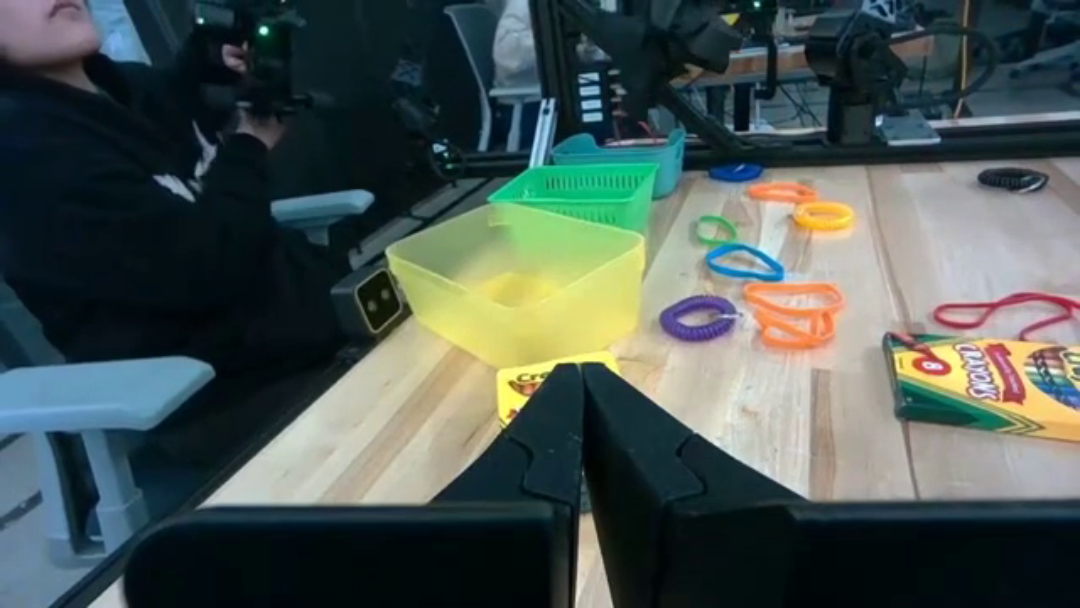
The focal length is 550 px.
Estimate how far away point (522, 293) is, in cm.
48.9
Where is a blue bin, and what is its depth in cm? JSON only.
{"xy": [579, 151], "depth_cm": 72.2}
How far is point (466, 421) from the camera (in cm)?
34.6
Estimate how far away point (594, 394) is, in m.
0.09
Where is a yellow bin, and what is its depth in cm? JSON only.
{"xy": [518, 277], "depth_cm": 50.6}
